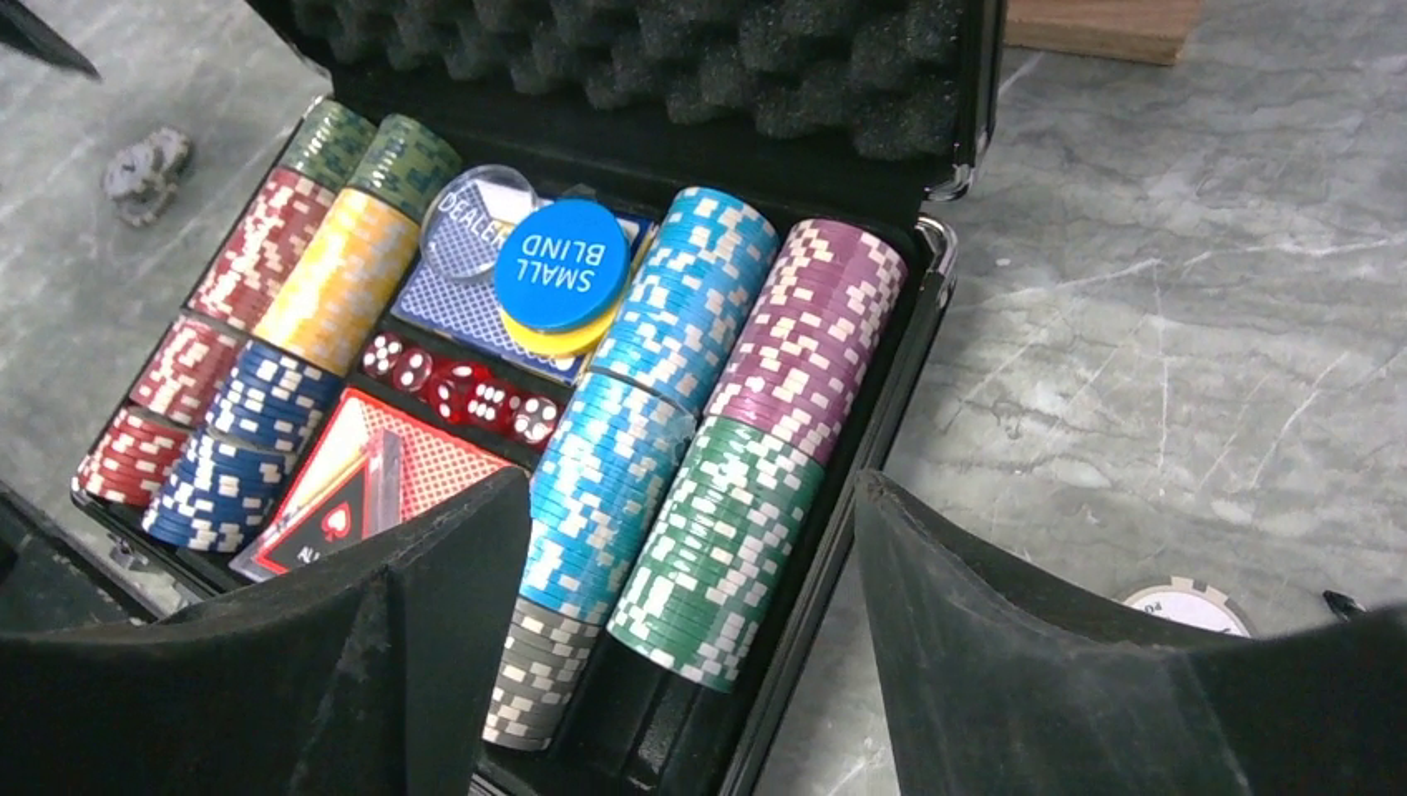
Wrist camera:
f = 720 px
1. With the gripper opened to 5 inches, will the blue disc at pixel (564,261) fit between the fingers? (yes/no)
Yes
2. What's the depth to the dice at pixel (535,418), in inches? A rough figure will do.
10
